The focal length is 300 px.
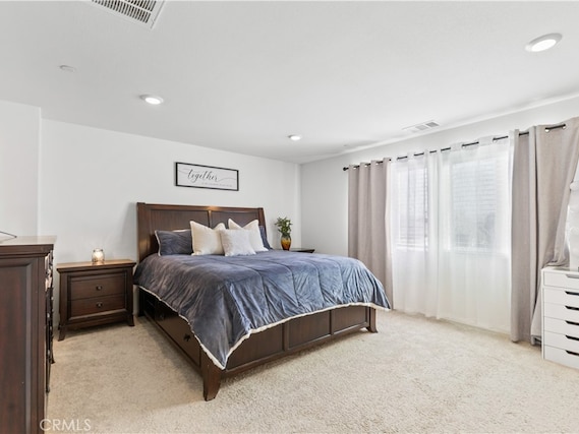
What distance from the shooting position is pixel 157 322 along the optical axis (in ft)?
10.7

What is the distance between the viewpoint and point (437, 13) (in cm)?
165

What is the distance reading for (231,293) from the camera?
2171 mm

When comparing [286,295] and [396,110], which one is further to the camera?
[396,110]

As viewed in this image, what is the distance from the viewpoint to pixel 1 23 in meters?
1.73

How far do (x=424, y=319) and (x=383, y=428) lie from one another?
229 cm

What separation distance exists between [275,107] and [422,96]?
1.38 m

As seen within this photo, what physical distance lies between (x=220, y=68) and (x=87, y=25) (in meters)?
0.82

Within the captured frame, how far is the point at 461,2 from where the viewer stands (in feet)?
5.12

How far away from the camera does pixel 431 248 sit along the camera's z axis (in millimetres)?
3737

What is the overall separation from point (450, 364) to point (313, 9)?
277 centimetres

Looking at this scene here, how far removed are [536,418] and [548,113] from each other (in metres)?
2.65

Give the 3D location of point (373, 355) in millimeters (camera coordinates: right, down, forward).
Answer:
(750, 1226, 2669)

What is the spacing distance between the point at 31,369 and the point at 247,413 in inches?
46.2

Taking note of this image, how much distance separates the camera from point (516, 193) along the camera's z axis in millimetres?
2998

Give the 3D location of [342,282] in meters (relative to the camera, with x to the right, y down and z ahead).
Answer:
(0.51, 0.63, 2.91)

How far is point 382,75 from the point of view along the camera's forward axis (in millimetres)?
2356

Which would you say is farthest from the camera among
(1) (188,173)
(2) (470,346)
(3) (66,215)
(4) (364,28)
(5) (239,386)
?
(1) (188,173)

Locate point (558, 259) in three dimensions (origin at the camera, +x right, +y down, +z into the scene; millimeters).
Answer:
(2429, 386, 2701)

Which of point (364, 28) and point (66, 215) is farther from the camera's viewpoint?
point (66, 215)

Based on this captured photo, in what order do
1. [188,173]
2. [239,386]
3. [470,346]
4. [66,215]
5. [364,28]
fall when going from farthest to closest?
[188,173]
[66,215]
[470,346]
[239,386]
[364,28]

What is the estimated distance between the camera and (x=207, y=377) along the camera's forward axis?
80.2 inches

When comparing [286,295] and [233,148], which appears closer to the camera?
[286,295]
